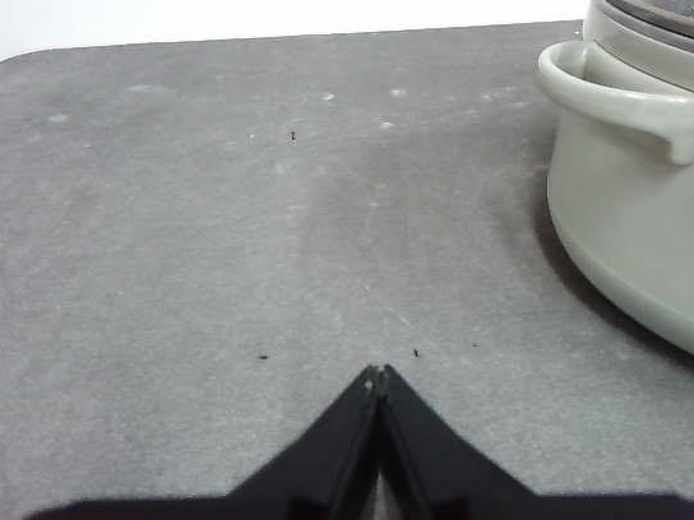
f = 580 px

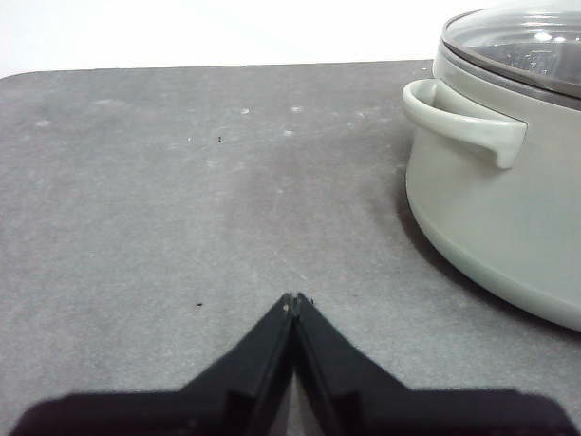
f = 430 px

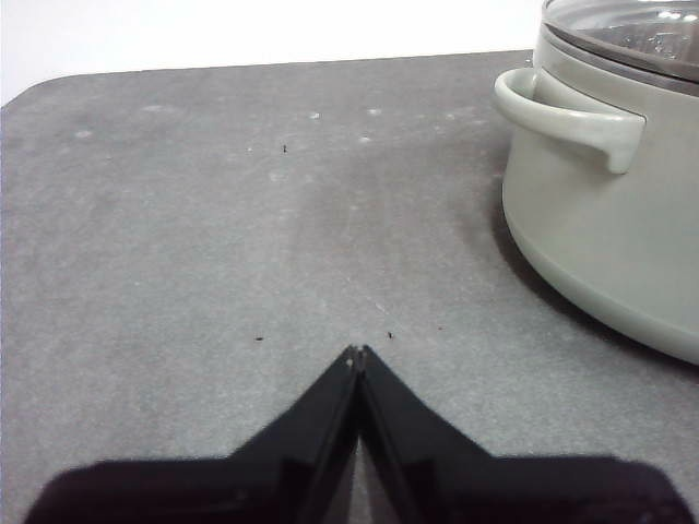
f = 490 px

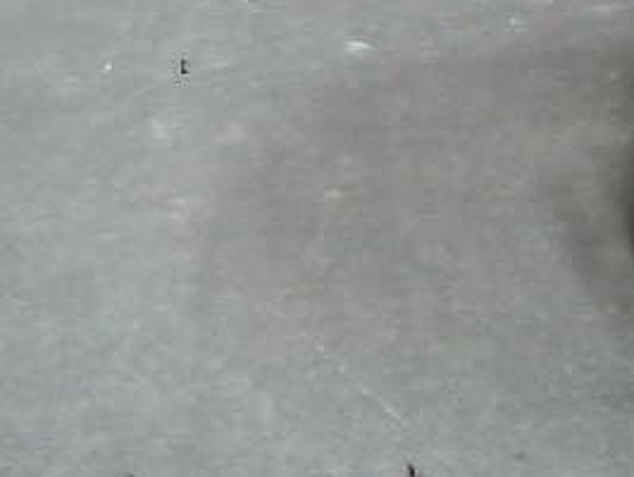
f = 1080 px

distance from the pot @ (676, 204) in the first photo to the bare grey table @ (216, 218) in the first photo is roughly 26.8 centimetres
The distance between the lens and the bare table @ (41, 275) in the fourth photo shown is 35.2 centimetres.
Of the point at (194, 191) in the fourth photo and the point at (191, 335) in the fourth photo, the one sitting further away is the point at (194, 191) in the fourth photo.
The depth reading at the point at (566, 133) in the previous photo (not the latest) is 20.0 centimetres.
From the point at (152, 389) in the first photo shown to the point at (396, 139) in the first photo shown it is 28.2 centimetres.
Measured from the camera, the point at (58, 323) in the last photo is 33.1 centimetres away.
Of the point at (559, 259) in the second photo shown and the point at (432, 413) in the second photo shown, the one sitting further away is the point at (559, 259) in the second photo shown.
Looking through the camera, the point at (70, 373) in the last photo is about 31.1 centimetres away.
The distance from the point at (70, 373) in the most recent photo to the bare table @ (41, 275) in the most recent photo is 5.2 centimetres.
